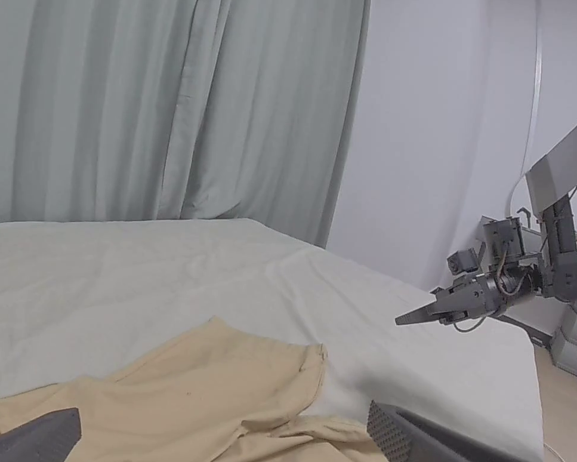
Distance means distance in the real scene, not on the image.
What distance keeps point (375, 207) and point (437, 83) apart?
1.01 metres

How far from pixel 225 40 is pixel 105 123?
69.5 cm

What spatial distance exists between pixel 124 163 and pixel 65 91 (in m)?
0.38

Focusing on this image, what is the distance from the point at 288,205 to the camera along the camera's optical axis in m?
2.03

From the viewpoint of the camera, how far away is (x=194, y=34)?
117.1cm

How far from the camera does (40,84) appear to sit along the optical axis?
0.78 metres

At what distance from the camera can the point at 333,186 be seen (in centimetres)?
226.3

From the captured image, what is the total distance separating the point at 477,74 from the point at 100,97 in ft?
7.96

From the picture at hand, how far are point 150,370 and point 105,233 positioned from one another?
74.7 cm

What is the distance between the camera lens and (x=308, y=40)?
67.49 inches

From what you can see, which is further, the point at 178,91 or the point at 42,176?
the point at 178,91

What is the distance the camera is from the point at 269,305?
2.343 ft

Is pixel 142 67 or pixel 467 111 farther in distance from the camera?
pixel 467 111

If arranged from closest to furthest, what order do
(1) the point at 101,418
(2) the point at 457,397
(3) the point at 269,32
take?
(1) the point at 101,418 < (2) the point at 457,397 < (3) the point at 269,32

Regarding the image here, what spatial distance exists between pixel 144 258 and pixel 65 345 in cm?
45.6

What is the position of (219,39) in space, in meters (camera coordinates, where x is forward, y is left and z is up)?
(1.272, 0.274, 0.881)

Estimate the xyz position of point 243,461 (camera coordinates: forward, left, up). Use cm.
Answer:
(27.0, 3.6, -24.0)

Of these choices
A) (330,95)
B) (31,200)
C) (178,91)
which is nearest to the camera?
(31,200)

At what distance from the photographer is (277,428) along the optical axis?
32.5 centimetres

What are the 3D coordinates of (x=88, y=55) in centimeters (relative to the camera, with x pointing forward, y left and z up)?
(88.7, 68.5, 66.3)

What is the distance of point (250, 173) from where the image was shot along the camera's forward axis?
1.66 m

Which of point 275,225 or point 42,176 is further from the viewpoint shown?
point 275,225

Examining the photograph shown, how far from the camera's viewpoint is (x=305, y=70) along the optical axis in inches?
70.33
